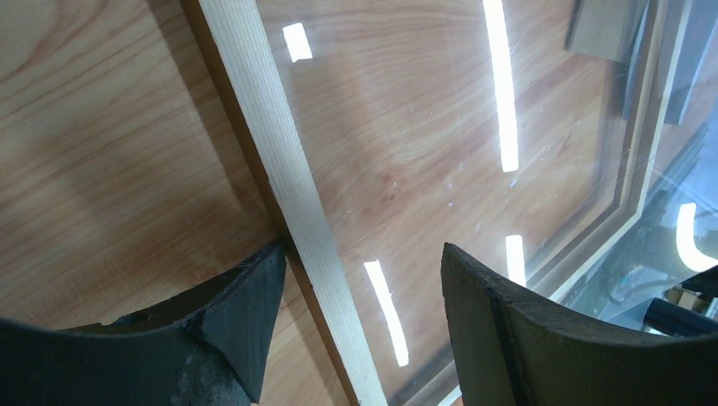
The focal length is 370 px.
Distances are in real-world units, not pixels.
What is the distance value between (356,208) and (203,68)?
0.09 m

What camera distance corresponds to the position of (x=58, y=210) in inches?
4.04

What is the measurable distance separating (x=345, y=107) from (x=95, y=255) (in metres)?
0.10

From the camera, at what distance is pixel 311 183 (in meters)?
0.14

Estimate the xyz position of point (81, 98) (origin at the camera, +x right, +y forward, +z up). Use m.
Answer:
(-0.077, 0.099, 0.029)

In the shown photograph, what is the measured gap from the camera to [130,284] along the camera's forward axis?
0.12m

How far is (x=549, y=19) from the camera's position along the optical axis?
0.23m

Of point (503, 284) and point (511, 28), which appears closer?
point (503, 284)

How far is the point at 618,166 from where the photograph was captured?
1.294 ft

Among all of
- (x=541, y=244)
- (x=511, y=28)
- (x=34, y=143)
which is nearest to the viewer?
(x=34, y=143)

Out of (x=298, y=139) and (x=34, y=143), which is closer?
(x=34, y=143)

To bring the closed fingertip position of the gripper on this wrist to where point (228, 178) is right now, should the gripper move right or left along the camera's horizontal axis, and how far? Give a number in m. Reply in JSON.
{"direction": "left", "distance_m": 0.048}

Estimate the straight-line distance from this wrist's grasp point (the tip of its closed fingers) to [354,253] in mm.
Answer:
33

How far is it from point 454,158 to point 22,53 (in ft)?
0.60

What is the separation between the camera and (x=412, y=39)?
0.16 m

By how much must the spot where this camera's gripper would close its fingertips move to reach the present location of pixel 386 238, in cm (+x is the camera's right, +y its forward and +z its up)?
(1.3, 4.4, 0.1)

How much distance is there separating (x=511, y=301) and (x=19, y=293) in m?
0.13

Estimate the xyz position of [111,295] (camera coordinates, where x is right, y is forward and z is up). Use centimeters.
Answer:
(-8.3, 11.8, -2.9)

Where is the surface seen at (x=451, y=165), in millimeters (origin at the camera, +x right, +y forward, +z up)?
(50, 210, 24)

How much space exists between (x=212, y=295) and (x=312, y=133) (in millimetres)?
80

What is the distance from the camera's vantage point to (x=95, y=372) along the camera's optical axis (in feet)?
0.15

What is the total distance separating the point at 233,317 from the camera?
3.46 inches

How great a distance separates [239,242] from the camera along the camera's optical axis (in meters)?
0.14

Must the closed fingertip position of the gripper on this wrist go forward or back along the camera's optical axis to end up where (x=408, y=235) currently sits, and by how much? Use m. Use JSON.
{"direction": "forward", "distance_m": 0.055}

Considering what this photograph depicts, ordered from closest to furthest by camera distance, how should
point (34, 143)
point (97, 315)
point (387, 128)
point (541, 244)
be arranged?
point (34, 143), point (97, 315), point (387, 128), point (541, 244)

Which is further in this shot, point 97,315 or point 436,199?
point 436,199

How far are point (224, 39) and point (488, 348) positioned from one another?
114 mm
